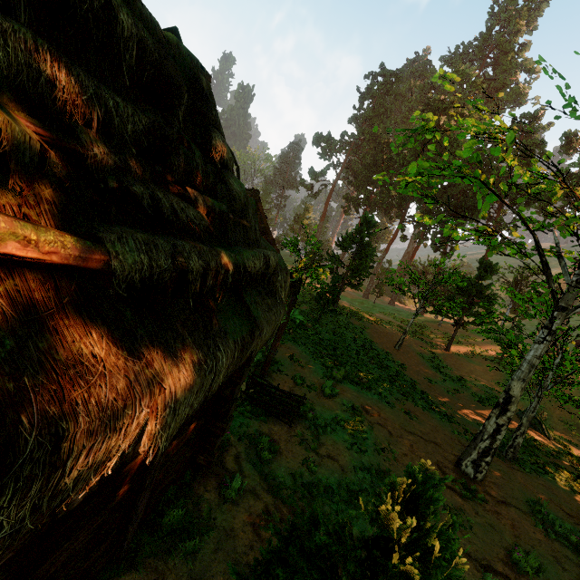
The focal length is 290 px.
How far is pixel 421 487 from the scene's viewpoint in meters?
2.19

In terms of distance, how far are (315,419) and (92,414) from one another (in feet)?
30.1

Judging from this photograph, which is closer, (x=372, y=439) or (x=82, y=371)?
(x=82, y=371)

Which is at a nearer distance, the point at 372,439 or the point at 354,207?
the point at 372,439

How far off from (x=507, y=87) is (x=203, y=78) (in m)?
69.7

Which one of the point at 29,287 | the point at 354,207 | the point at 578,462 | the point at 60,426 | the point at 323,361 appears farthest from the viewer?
the point at 354,207

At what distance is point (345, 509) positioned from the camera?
6684 mm

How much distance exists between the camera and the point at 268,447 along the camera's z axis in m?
7.59

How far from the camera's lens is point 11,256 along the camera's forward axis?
44.0 inches

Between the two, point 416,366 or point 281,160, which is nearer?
point 416,366

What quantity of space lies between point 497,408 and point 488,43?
7691 cm

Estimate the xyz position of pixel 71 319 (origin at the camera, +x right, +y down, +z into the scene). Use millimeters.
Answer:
(-994, 134, 1317)

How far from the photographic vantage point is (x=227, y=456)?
6.56m

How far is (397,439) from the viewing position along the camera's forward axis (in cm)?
997

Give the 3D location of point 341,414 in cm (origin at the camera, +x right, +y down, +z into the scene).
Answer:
(179, 437, 1016)

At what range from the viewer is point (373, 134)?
45688 millimetres

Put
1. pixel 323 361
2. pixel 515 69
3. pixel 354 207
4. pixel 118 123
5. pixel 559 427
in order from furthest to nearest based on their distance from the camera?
pixel 515 69, pixel 354 207, pixel 559 427, pixel 323 361, pixel 118 123

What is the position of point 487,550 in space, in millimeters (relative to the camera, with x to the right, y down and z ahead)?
(4715, 6233, 6938)

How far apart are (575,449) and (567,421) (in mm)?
3082

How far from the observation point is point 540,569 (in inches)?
265

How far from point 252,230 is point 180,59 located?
2.29 meters

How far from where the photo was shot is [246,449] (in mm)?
7207

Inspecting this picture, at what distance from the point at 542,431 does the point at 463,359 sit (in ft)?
30.2
